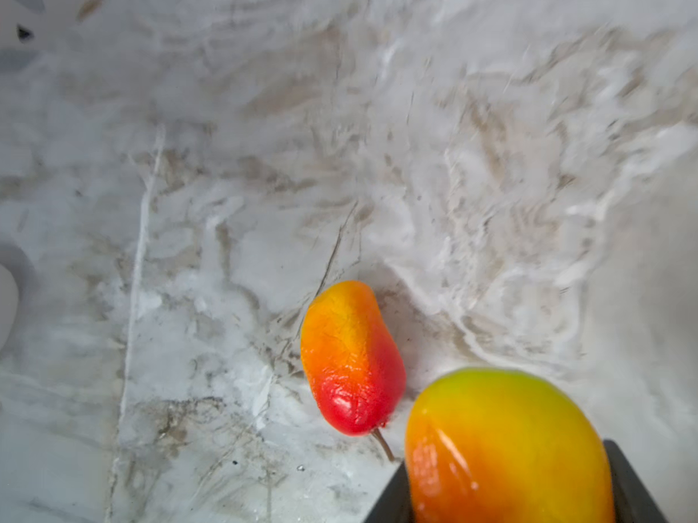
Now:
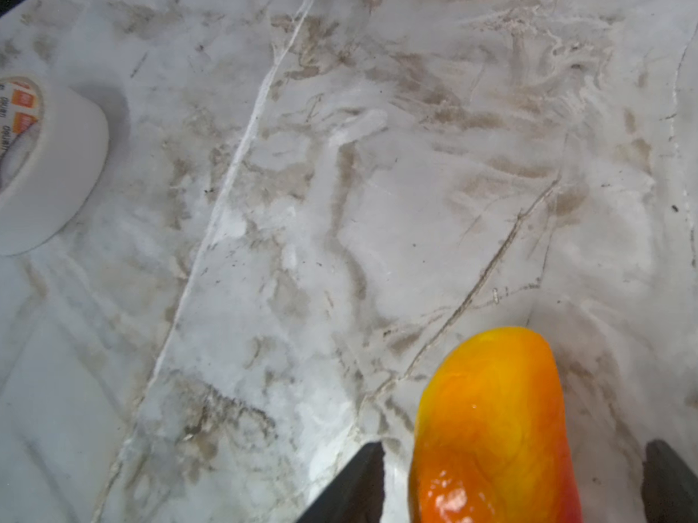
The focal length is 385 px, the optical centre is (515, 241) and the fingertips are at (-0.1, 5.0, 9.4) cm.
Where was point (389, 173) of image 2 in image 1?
[254, 231]
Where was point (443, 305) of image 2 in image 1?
[308, 291]
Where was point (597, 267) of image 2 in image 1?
[387, 240]
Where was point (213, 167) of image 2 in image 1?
[121, 270]
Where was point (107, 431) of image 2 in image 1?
[96, 462]
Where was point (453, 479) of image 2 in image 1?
[327, 367]
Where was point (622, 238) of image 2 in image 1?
[397, 221]
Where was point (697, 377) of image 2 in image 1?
[445, 272]
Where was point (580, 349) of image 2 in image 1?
[388, 283]
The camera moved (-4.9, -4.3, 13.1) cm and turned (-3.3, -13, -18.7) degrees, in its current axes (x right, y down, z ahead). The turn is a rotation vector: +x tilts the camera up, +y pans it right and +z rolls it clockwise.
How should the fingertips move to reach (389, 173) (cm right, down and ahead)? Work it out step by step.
Match in image 1: (254, 231)
Lens distortion: small, but non-square pixels can throw off triangulation
Depth by eye ≈ 16.8 cm
Right of the camera ≈ -5.5 cm
Down from the camera ≈ -2.8 cm
Offset = (right, down, depth) − fingertips = (-5.5, -2.8, 16.8) − (-0.1, 5.0, 9.4) = (-5.4, -7.8, 7.4) cm
Would the fingertips close on that exact spot? no
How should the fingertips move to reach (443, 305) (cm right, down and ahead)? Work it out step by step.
Match in image 1: (308, 291)
Lens distortion: small
Without the rotation = (308, 291) rotated by (3.3, 13, 18.7) degrees = (408, 216)
Shift in y = 216 − 305 = -89 px
Pixels from centre = 216 − 241 = -25 px
Depth = (focal length × move down − pixels from centre × move ahead) / shift = (385 × (-4.3) − (-25) × 13.1) / (-89) = (-1655.5 − (-327.5)) / (-89) = -1328 / (-89) = 14.9 cm
Right of the camera ≈ -2.8 cm
Down from the camera ≈ 2.3 cm
Offset = (right, down, depth) − fingertips = (-2.8, 2.3, 14.9) − (-0.1, 5.0, 9.4) = (-2.7, -2.7, 5.5) cm
Would the fingertips close on that exact spot? no
